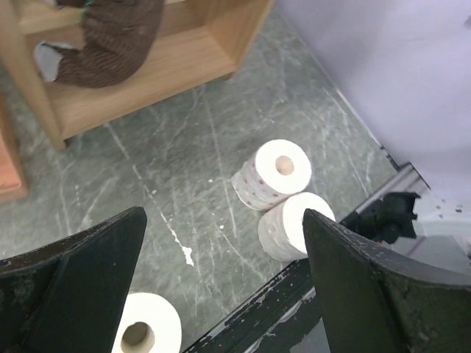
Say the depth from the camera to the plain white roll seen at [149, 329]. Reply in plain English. Roughly 35.9cm from the viewpoint.
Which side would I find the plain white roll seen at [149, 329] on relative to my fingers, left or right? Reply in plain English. The answer is left.
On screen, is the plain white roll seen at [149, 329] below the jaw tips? Yes.
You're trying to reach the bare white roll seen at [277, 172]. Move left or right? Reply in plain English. Right, as far as I can tell.
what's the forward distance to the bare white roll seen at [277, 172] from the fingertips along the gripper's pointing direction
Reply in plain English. About 24.8cm, forward only.
